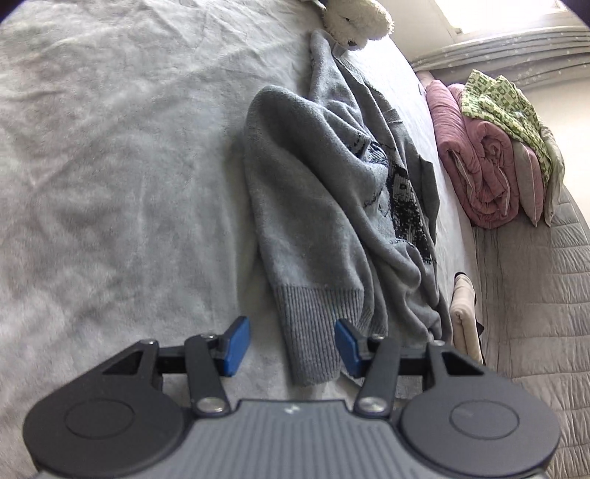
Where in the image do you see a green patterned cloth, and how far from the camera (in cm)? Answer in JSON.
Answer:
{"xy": [505, 107], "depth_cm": 75.2}

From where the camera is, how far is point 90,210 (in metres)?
0.097

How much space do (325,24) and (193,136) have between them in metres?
0.417

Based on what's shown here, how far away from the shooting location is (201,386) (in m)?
0.067

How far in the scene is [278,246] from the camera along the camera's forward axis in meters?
0.176

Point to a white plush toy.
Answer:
(356, 20)

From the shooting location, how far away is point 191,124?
0.143m

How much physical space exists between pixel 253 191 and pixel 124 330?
113 mm

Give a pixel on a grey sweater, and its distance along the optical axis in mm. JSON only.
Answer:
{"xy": [332, 192], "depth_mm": 204}

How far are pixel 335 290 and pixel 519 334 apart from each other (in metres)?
0.957

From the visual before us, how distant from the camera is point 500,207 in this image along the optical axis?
2.941 ft

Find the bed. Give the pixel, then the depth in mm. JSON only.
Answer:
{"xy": [110, 184], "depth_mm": 105}

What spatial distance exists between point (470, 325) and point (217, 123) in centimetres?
59.5

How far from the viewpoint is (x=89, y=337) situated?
90 mm

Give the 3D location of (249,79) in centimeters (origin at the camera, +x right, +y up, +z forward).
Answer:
(-3.4, 14.7, 18.7)

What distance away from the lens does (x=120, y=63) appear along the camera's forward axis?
0.107m

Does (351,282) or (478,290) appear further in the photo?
(478,290)

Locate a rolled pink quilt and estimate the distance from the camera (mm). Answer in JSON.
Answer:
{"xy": [475, 158], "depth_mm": 794}

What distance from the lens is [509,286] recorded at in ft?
2.676

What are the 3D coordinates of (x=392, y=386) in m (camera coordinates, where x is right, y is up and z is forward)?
(0.028, -0.035, 0.067)

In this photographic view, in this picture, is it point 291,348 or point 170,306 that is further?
point 291,348

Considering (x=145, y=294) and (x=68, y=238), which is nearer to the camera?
(x=68, y=238)
